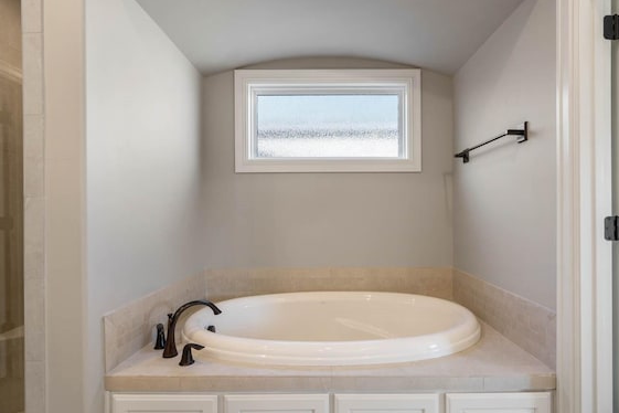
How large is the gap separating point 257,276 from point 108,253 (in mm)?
1151

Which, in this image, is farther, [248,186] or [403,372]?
[248,186]

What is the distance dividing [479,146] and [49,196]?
1.87 metres

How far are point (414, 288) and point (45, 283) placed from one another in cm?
196

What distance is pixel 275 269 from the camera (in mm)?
2369

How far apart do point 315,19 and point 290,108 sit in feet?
2.34

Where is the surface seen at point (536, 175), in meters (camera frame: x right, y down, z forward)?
(0.91, -0.13, 1.36)

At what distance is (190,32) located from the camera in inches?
74.9

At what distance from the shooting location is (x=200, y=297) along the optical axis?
2271 millimetres

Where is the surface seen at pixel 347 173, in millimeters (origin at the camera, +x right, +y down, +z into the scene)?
(257, -218, 2364)

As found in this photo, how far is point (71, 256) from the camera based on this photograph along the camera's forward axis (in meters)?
1.22

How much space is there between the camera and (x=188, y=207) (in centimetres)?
215

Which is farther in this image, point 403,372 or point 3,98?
point 3,98

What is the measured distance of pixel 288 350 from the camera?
1311 mm

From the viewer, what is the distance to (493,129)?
175 centimetres

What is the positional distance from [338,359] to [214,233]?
1.40m

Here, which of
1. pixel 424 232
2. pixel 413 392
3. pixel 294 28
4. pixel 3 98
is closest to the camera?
pixel 413 392

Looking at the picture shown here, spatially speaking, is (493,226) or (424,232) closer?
(493,226)

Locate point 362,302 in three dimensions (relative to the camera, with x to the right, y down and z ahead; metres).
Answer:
(0.33, 0.60, 2.16)

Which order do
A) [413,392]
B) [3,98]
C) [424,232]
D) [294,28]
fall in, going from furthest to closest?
[424,232]
[294,28]
[3,98]
[413,392]

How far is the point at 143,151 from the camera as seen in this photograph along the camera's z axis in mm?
1622

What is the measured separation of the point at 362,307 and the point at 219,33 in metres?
1.77

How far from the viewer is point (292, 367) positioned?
1.28 meters
